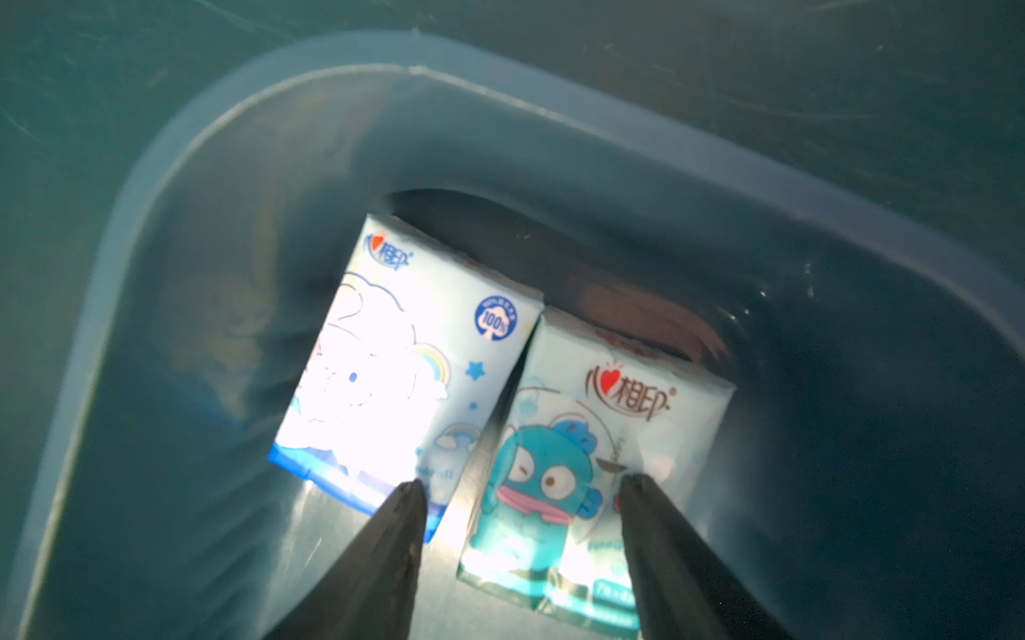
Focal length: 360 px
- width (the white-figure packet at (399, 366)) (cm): 4.5
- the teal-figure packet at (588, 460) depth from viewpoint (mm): 85
